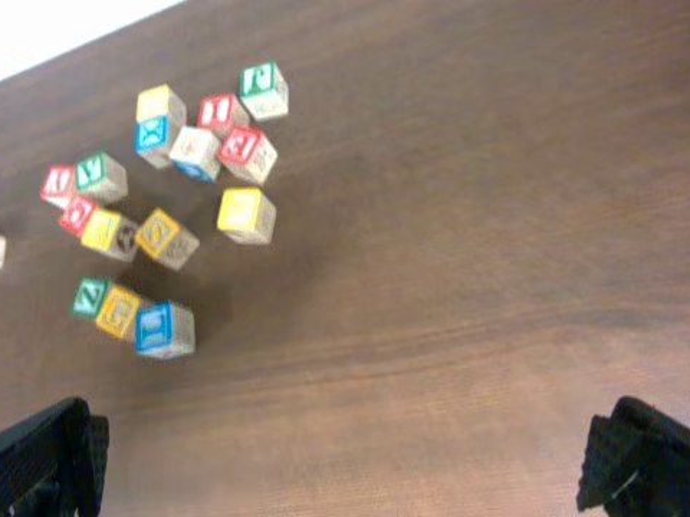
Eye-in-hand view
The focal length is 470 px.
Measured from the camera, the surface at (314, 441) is 301 millimetres away.
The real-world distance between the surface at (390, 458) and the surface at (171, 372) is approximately 172 millimetres.
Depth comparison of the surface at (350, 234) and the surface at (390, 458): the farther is the surface at (350, 234).
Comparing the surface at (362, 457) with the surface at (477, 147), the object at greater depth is the surface at (477, 147).
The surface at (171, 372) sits 344 millimetres from the camera.
